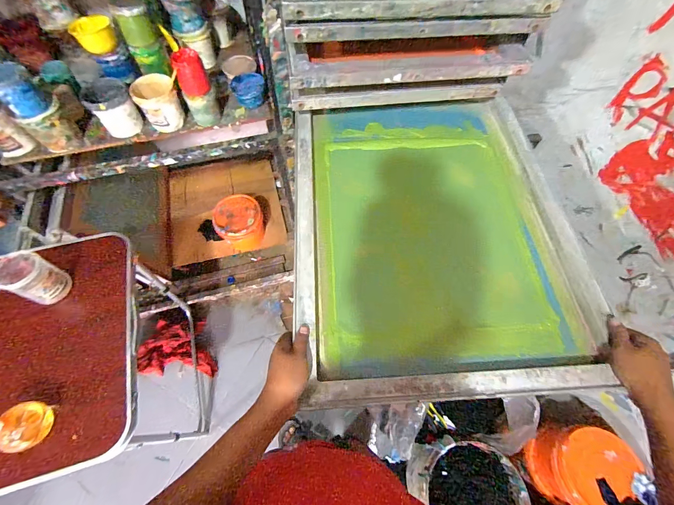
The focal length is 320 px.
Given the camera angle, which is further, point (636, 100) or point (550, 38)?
point (550, 38)

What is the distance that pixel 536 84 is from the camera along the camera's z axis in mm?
1031

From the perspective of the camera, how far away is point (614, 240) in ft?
2.999

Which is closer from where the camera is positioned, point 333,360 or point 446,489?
point 333,360

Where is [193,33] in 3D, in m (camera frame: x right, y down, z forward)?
(-0.491, -0.748, 1.078)

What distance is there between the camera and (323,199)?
2.068ft

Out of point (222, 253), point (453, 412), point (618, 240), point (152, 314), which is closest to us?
point (618, 240)

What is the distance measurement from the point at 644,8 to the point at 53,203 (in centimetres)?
170.2

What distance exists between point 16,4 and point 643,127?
6.463 ft

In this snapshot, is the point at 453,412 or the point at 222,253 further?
the point at 222,253

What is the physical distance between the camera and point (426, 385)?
1.474 ft

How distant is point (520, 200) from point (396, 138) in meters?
0.291

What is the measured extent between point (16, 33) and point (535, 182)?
1732 mm

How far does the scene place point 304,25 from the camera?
517 mm

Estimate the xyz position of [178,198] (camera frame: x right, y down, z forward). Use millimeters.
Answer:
(-843, -287, 1683)

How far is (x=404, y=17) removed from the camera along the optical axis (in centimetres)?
51.0

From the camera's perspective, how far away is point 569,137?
38.41 inches

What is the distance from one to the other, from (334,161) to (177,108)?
2.010 ft

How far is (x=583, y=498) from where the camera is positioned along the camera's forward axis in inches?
31.53

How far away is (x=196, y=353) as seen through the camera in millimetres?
1396

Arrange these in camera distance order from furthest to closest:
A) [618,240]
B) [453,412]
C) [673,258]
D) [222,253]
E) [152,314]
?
[222,253] → [152,314] → [453,412] → [618,240] → [673,258]

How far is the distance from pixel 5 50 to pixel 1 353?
40.69 inches

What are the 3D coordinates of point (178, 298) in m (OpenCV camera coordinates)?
(-0.705, 0.207, 1.408)
